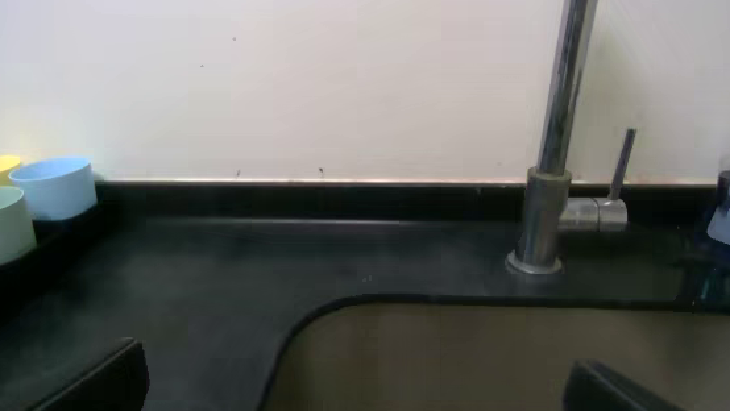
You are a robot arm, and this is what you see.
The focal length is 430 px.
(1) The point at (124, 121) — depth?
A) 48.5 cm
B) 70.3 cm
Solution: A) 48.5 cm
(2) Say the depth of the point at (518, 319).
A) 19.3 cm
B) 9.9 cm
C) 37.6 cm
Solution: C) 37.6 cm
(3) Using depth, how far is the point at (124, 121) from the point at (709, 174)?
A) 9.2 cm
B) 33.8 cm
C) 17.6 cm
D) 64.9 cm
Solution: D) 64.9 cm
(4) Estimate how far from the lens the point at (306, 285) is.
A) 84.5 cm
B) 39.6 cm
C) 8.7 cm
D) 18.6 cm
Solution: B) 39.6 cm
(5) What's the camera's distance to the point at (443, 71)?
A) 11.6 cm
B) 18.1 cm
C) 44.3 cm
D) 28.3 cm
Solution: C) 44.3 cm
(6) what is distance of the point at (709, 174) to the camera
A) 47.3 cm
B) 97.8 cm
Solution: A) 47.3 cm
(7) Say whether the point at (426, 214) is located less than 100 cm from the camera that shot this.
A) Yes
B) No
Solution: A) Yes
